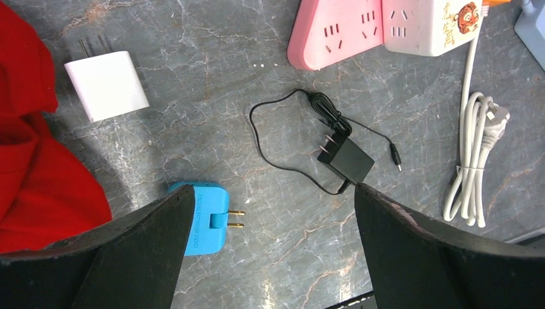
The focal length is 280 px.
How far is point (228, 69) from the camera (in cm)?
24.9
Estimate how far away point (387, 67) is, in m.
0.314
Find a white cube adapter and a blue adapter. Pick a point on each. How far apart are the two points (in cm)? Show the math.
White cube adapter: pixel (103, 75), depth ≈ 19.2 cm
Blue adapter: pixel (211, 223), depth ≈ 25.5 cm
Difference in the image plane ≈ 13.3 cm
Depth difference = 25.5 - 19.2 = 6.3 cm
Total distance = √(difference in the image plane² + depth difference²) = √(13.3² + 6.3²) = 14.7 cm
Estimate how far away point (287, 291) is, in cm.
31.8
